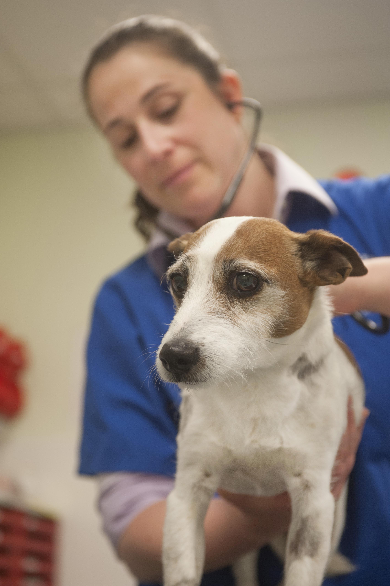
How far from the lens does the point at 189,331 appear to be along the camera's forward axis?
0.38 meters

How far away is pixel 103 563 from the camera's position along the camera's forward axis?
7.66 ft

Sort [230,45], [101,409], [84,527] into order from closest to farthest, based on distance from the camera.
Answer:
[101,409]
[230,45]
[84,527]

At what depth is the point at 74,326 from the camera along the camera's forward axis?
9.02 ft

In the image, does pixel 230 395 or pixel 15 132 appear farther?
pixel 15 132

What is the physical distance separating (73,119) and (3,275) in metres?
1.09

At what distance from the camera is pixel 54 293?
2756 mm

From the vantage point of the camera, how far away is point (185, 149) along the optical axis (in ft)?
2.46

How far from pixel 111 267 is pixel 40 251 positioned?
19.6 inches

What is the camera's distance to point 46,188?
2799mm

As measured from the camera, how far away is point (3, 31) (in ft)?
3.96

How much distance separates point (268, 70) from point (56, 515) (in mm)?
2871

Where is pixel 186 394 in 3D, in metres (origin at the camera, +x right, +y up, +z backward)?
(-0.01, -0.13, -0.50)

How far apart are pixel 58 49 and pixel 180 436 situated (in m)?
1.68

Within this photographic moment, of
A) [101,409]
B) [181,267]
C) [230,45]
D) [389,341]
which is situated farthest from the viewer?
[230,45]

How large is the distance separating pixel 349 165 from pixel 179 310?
236cm

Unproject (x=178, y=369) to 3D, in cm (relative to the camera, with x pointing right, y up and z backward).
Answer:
(-2, -7, -37)

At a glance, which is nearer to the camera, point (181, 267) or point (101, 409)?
point (181, 267)

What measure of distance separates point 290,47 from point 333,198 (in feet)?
4.73

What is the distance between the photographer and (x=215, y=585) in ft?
2.56

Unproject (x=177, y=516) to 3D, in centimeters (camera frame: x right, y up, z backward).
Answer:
(-2, -25, -44)

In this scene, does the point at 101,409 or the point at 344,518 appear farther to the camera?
the point at 101,409

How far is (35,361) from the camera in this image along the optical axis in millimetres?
2721
